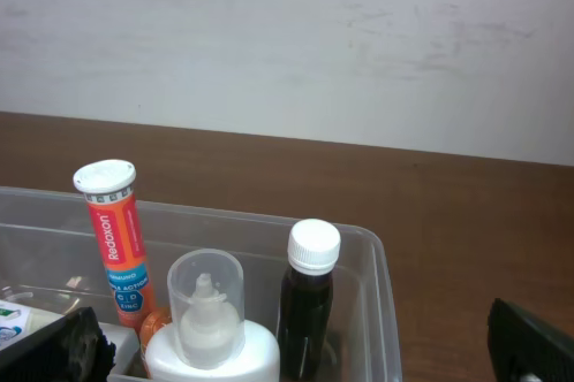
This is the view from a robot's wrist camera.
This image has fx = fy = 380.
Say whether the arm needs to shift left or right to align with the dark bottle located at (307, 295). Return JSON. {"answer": "right"}
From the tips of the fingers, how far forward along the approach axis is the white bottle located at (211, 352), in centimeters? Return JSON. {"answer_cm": 4.8}
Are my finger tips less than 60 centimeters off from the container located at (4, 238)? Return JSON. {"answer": true}
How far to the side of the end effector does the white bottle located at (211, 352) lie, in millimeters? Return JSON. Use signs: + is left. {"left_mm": 30}
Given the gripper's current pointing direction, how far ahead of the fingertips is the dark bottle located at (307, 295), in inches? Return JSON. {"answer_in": 4.3}
